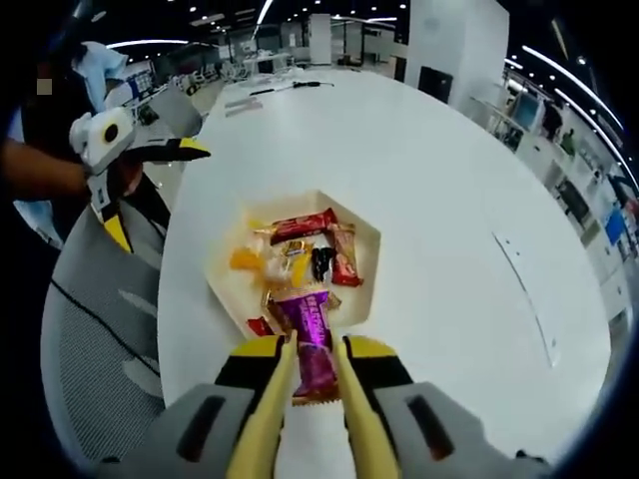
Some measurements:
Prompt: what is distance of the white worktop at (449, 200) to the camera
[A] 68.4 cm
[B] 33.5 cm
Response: [B]

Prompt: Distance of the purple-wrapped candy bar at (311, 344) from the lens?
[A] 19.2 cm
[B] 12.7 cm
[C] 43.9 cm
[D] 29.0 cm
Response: [B]

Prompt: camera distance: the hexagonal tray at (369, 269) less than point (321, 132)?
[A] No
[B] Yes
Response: [B]

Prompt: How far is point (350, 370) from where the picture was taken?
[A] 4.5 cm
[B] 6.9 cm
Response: [B]

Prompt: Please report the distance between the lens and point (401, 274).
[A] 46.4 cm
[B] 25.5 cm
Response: [B]

